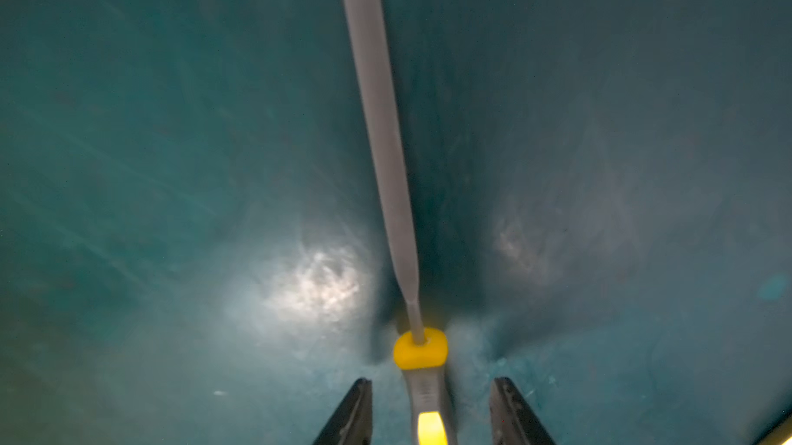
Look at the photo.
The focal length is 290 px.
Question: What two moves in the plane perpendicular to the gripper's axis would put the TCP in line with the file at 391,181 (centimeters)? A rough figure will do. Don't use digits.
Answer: one centimetre left / seven centimetres up

